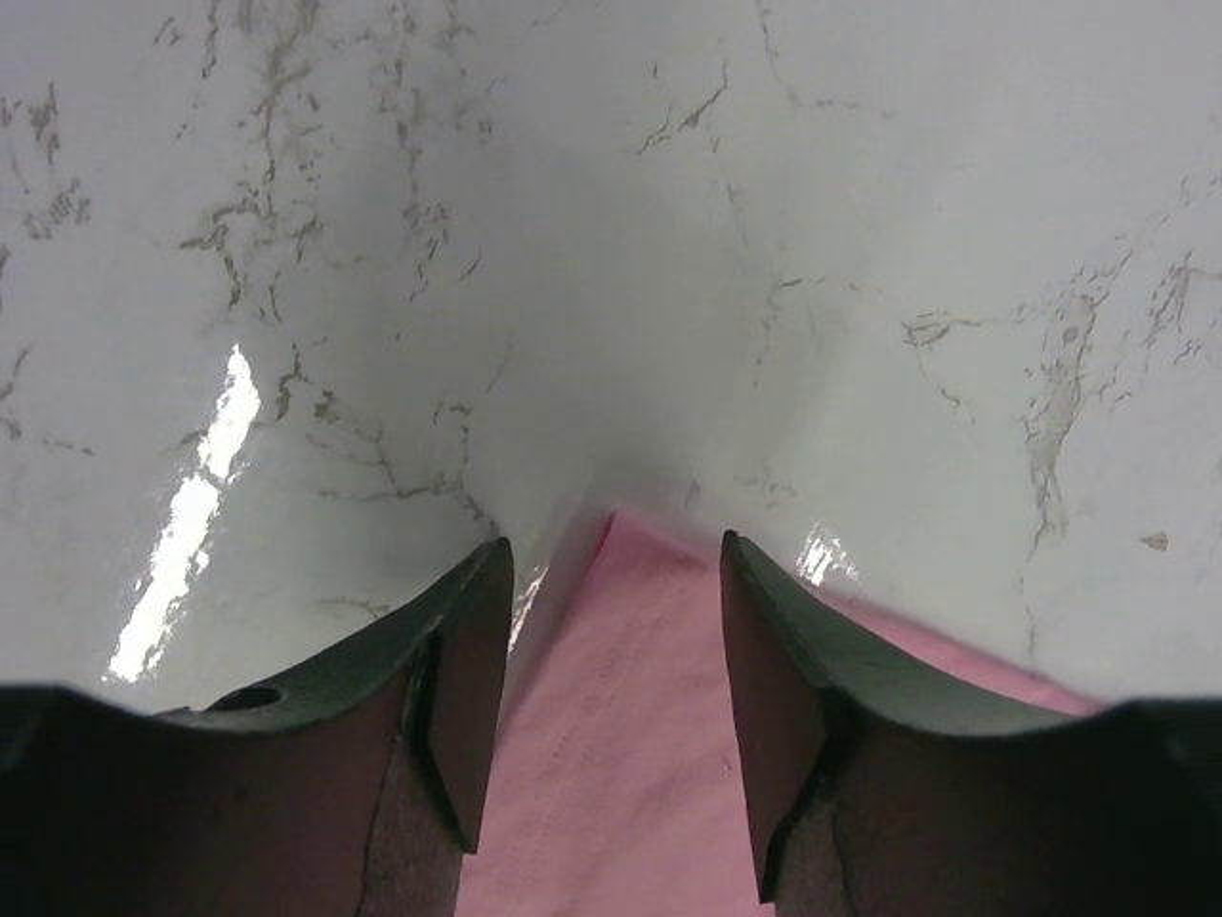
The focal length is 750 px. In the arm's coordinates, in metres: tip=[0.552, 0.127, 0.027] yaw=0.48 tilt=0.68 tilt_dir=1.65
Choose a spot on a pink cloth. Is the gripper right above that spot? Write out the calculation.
Pink cloth: pixel (617, 810)
Going straight down, the gripper lands at: (599, 538)
Gap right in the image ≈ 0.005 m
Gap up in the image ≈ -0.073 m
Image right, in the arm's axes = (cos(yaw), sin(yaw)) = (cos(0.48), sin(0.48)) = (0.887, 0.462)
Image up, in the arm's axes = (-sin(yaw), cos(yaw)) = (-0.462, 0.887)
Move = gap right · image right + gap up · image up = 0.005 · (0.887, 0.462) + (-0.073) · (-0.462, 0.887) = (0.038, -0.062) m
Target = tip + move = (0.552, 0.127) + (0.038, -0.062) = (0.590, 0.065) m
Length of the move = √(0.038² + (-0.062)²) = 0.073 m
Lined up (within 0.02 m)? 0.073 ≥ 0.02, so no
